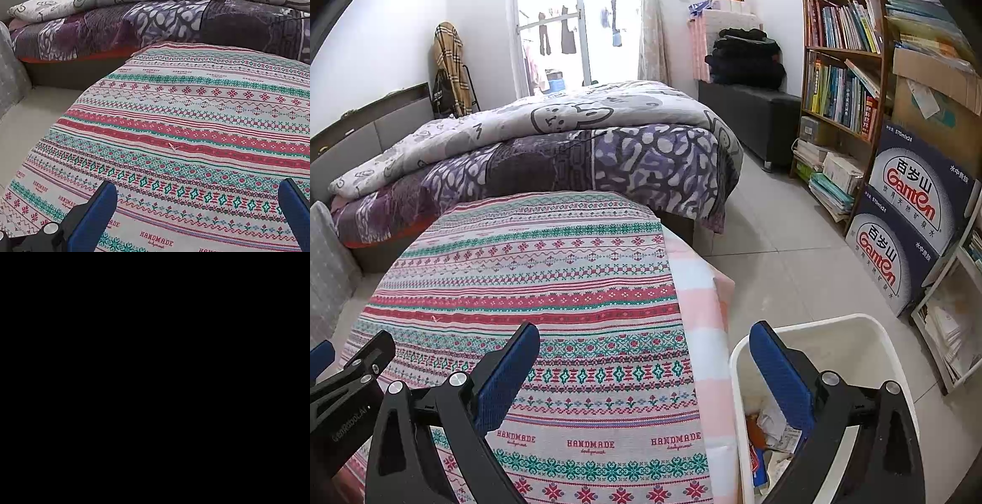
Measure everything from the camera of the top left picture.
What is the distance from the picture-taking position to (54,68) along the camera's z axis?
3.356ft

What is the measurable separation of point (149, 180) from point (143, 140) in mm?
72

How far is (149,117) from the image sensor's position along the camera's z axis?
1.216ft

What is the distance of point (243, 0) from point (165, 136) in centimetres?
46.8

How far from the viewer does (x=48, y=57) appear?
0.920 meters

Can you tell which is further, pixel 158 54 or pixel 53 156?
pixel 158 54

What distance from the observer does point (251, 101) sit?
0.336m

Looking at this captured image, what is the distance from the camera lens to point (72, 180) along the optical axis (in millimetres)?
311

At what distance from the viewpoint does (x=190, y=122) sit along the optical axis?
1.126ft

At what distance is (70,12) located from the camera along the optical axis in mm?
862

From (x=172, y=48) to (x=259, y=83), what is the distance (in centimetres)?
26.4

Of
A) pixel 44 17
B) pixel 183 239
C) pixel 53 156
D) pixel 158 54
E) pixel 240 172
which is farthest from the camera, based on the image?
pixel 44 17

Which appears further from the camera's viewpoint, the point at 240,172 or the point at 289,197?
the point at 240,172

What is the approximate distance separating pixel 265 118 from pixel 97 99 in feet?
1.087

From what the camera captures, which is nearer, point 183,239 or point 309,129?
point 183,239

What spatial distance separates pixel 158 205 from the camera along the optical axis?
0.840 ft

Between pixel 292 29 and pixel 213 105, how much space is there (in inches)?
12.33

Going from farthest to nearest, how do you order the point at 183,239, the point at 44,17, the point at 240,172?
the point at 44,17 → the point at 240,172 → the point at 183,239

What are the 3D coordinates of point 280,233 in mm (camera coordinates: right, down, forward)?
(133, 122, 189)

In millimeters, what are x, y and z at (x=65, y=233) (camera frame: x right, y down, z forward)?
(-38, 42, 75)

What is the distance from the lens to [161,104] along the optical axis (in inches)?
15.24

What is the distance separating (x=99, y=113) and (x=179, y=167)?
0.205 m

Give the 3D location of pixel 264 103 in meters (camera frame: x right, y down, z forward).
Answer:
(0.180, -0.037, 0.324)
